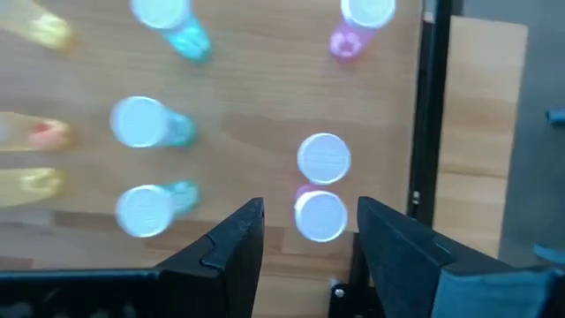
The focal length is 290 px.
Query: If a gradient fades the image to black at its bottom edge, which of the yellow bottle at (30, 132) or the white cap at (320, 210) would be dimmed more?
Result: the white cap
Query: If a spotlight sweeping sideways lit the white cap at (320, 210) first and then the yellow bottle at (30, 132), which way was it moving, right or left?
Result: left
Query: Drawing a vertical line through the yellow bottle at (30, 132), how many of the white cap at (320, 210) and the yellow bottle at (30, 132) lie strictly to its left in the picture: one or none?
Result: none
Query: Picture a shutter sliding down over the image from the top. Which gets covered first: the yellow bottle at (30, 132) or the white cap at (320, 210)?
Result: the yellow bottle
